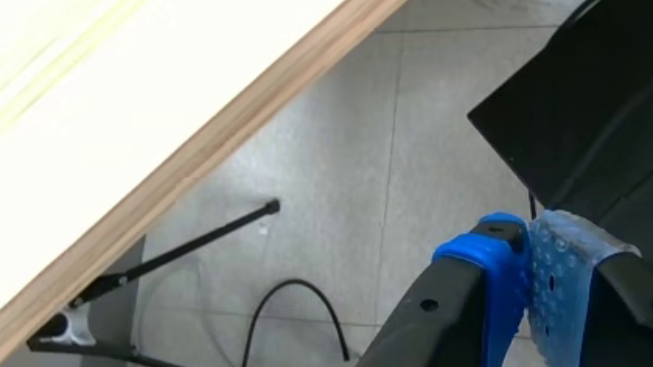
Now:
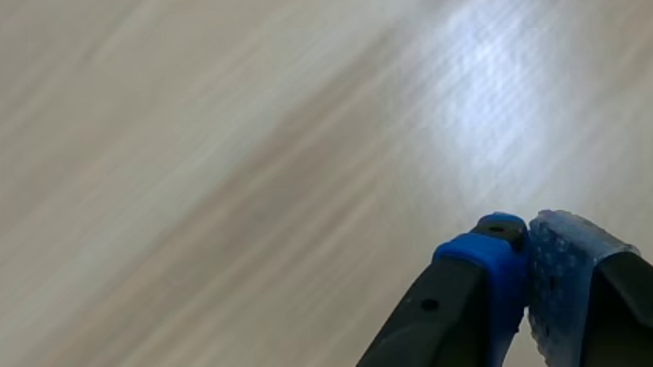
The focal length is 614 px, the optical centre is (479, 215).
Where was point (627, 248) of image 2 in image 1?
on the gripper
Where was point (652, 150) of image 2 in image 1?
out of view
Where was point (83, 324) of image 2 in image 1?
out of view
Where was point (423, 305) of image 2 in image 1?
on the gripper
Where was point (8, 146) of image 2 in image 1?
out of view
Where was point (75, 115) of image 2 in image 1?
out of view
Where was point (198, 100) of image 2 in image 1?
out of view
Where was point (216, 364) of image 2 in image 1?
out of view
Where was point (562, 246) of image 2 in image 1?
on the gripper
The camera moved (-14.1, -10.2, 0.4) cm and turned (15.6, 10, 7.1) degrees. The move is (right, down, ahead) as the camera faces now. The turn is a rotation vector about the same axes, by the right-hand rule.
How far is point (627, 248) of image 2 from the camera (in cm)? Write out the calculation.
In image 1: it moves with the camera, so can't triangulate
Depth by eye ≈ 11.5 cm
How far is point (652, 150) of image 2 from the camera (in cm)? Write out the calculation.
In image 1: out of view, so can't triangulate
Depth by eye ≈ 18.5 cm
